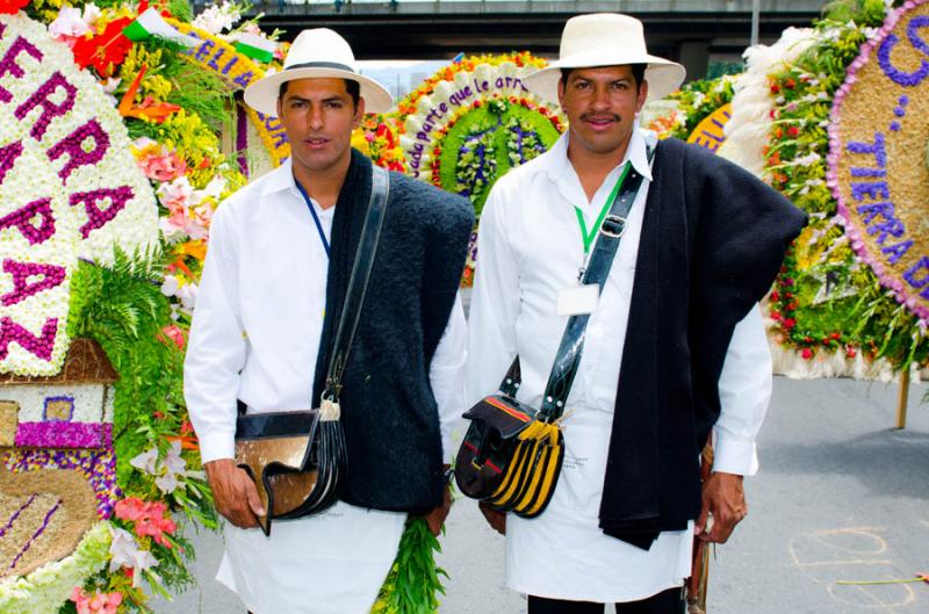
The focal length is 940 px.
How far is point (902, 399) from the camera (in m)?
5.793
